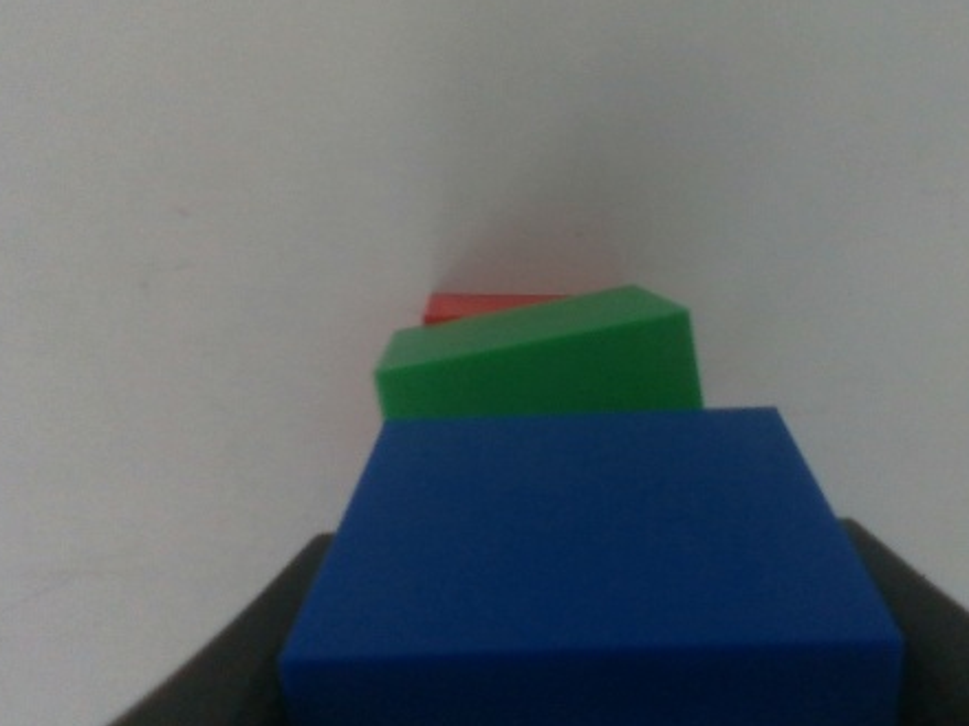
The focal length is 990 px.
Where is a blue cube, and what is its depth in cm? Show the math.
Pixel: (593, 590)
Endpoints: (318, 578), (866, 578)
Size in pixels = 866 - 318 = 548 px
True size: about 5.6 cm
Distance from the camera = focal length * true size / size in pixels = 990 * 5.6 / 548 = 10.1 cm
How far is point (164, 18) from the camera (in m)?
0.233
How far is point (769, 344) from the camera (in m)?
0.257
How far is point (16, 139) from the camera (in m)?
0.235
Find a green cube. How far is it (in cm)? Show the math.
Pixel: (589, 353)
Endpoints: (381, 358), (691, 346)
Size in pixels = sqrt((691 - 381)^2 + (358 - 346)^2) = 310 px
True size: about 5.1 cm
Distance from the camera = focal length * true size / size in pixels = 990 * 5.1 / 310 = 16.3 cm
